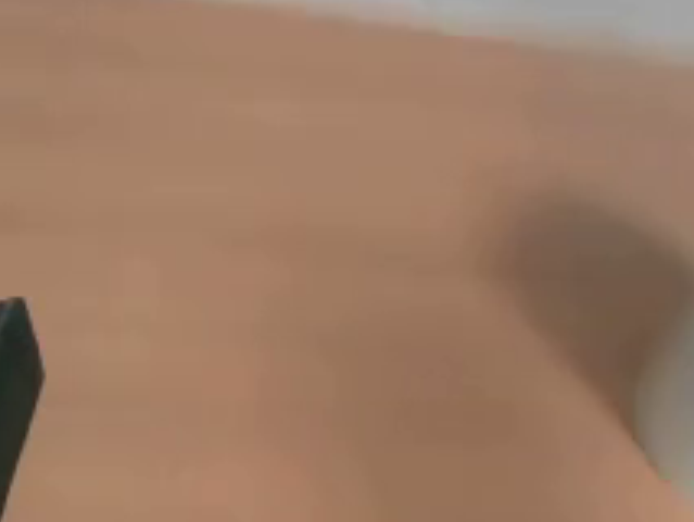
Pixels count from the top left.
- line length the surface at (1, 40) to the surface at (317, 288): 32 cm
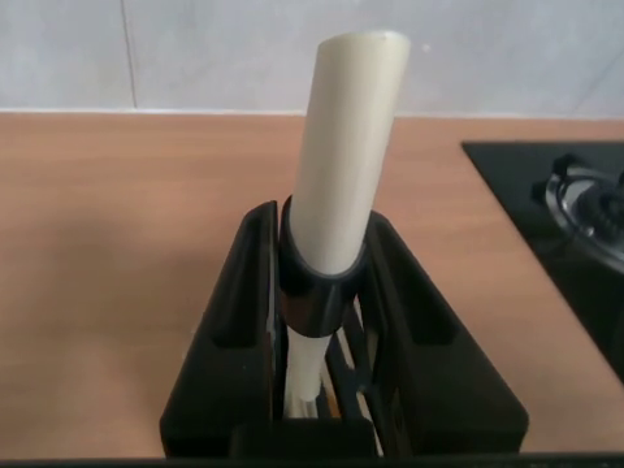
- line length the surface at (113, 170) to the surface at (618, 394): 52 cm
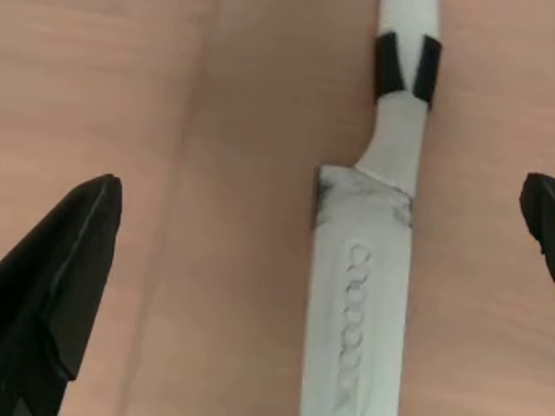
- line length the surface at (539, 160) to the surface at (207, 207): 16 cm
